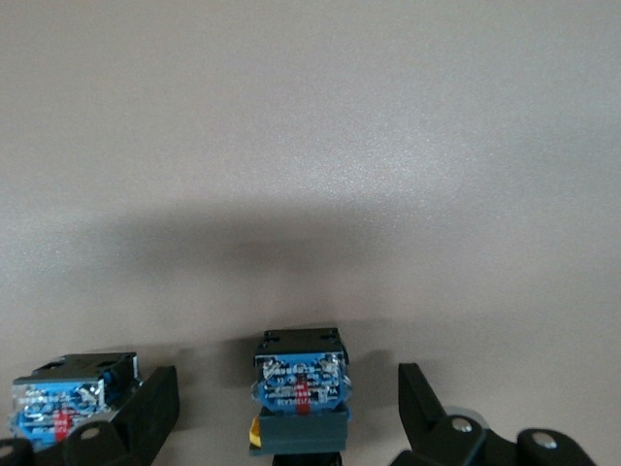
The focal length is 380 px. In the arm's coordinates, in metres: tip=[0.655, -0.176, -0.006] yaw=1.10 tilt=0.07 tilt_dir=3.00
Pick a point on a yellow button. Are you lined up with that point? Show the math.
Yellow button: pixel (255, 433)
Going straight down, the gripper lands at: (288, 371)
Offset right in the image ~ -0.013 m
Offset up in the image ~ -0.021 m
Image right, in the arm's axes = (cos(yaw), sin(yaw)) = (cos(1.10), sin(1.10)) = (0.454, 0.891)
Image up, in the arm's axes = (-sin(yaw), cos(yaw)) = (-0.891, 0.454)
Move = offset right * image right + offset up * image up = -0.013 * (0.454, 0.891) + (-0.021) * (-0.891, 0.454) = (0.013, -0.021) m
Target = tip + move = (0.655, -0.176) + (0.013, -0.021) = (0.668, -0.197) m
Distance to move = sqrt(0.013**2 + (-0.021)**2) = 0.025 m
Lined up (within 0.02 m)? 0.025 >= 0.02, so no
